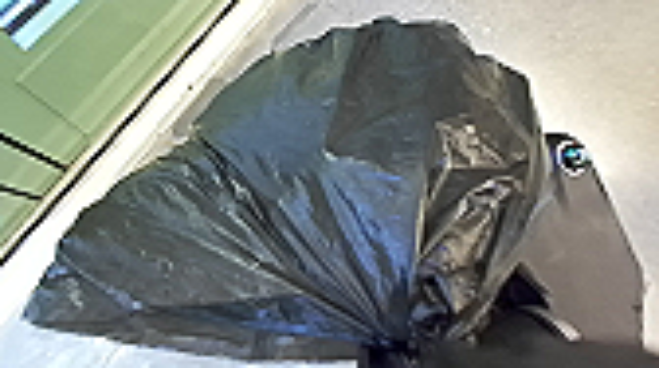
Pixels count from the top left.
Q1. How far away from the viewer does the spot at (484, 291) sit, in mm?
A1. The depth is 130mm.

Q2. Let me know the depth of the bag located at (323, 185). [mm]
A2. The camera is 140mm from the bag located at (323, 185).

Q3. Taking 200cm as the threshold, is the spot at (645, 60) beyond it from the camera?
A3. No.

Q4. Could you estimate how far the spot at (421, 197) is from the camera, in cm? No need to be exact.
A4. Roughly 13cm.

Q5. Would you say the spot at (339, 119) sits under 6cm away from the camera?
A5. No.

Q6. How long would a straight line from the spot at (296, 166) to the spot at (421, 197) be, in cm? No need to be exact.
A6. About 5cm, straight-line.

